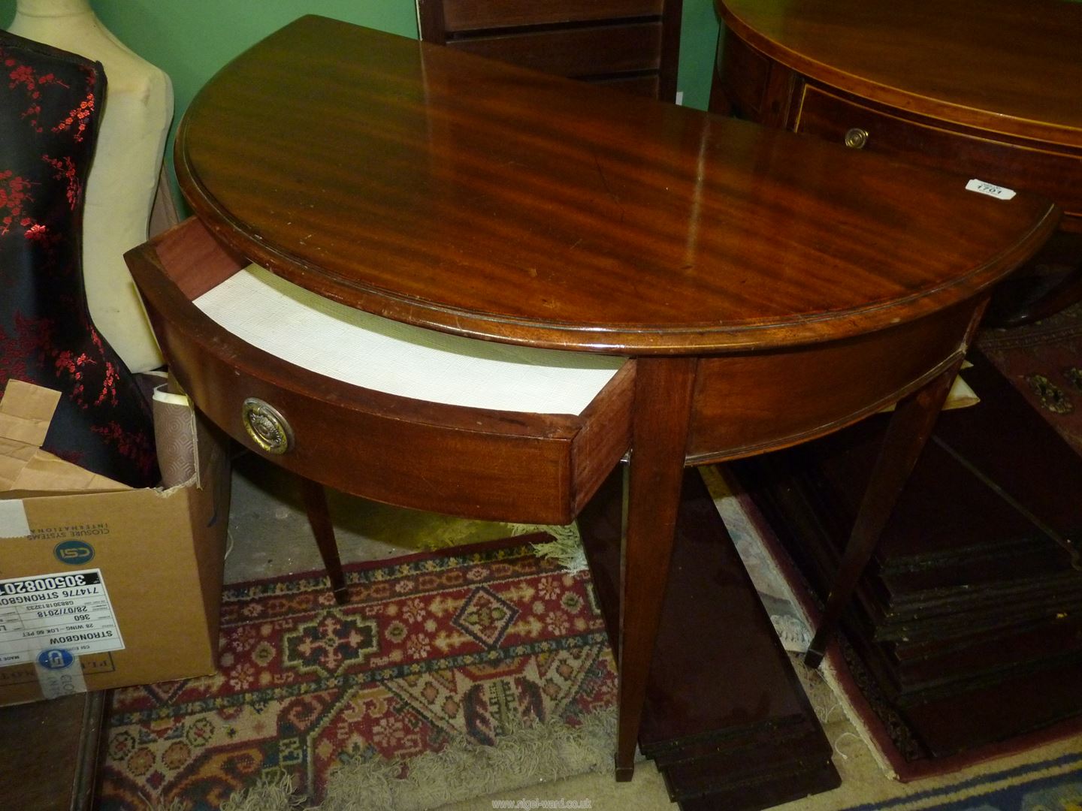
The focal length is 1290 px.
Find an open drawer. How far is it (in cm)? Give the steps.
Location: (385, 396)
Endpoints: (147, 309), (610, 469)
Size in pixels = sqrt((610 - 147)^2 + (469 - 309)^2) = 490 px
True size ≈ 48.0 cm
Distance = focal length * true size / size in pixels = 1290 * 48.0 / 490 = 126.4 cm
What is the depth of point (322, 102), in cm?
150.9
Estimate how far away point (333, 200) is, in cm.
131.7
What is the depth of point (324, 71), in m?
1.587
